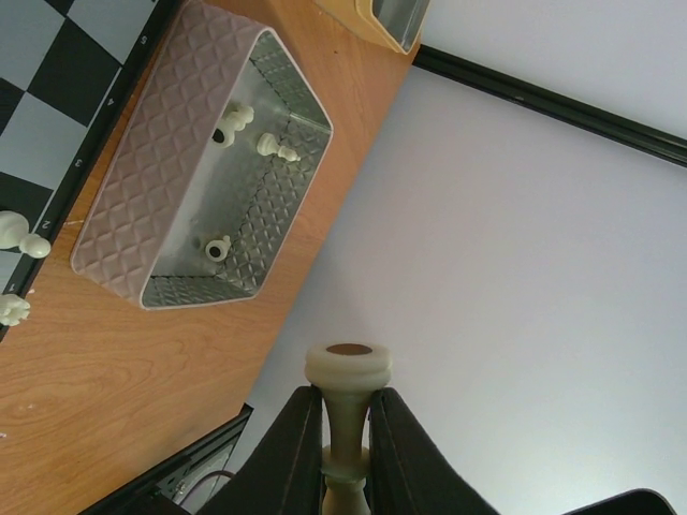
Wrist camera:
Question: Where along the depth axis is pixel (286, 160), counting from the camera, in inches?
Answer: 15.2 in

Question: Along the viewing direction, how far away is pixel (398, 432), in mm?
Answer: 69 mm

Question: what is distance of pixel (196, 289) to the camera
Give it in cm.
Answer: 32.4 cm

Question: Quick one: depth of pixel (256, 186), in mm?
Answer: 385 mm

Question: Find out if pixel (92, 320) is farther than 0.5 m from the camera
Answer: no

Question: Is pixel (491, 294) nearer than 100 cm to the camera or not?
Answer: yes

